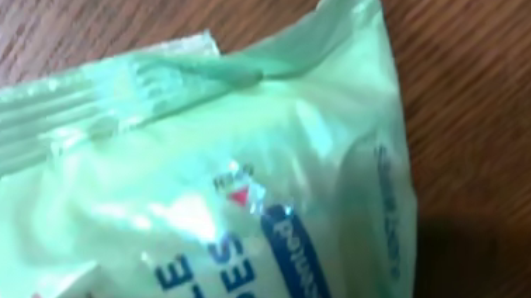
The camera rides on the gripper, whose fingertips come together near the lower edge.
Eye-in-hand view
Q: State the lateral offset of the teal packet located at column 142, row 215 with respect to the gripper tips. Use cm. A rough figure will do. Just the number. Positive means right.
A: -2
